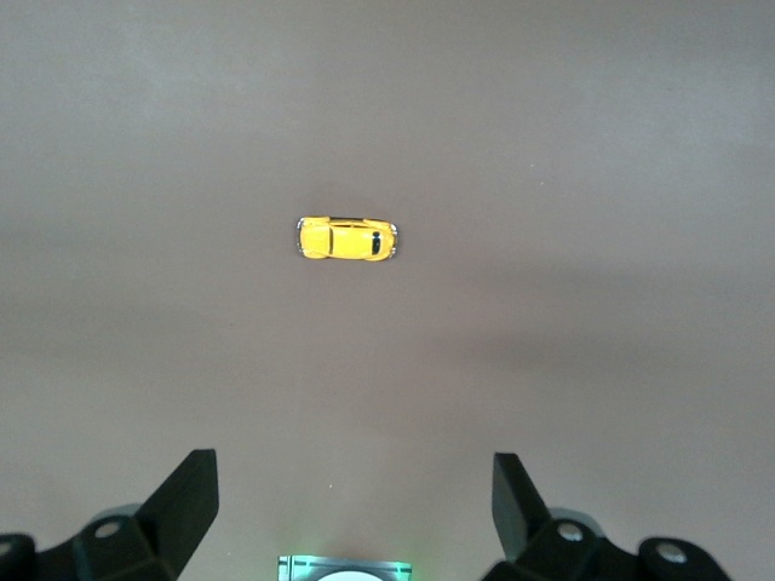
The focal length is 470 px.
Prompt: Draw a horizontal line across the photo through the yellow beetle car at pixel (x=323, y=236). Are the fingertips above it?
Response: no

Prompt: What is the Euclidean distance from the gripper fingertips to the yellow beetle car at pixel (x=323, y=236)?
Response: 375 mm

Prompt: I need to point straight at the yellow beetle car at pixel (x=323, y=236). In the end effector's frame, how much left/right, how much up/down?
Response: 59 mm left / 80 mm up

